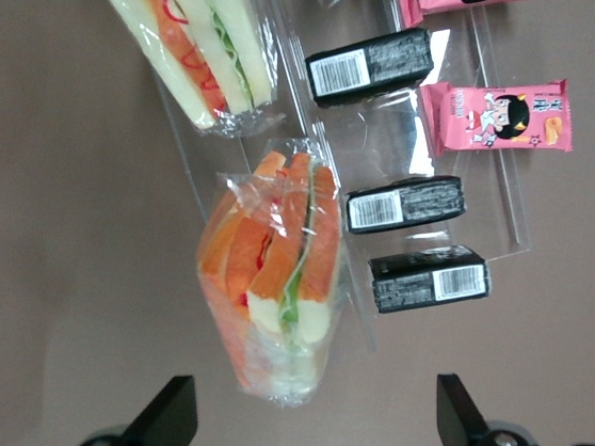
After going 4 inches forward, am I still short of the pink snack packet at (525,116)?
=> yes
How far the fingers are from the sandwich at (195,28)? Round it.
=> 6 inches
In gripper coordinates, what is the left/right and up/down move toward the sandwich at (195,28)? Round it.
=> left: 2 inches, up: 6 inches
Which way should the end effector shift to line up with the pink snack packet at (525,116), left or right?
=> right
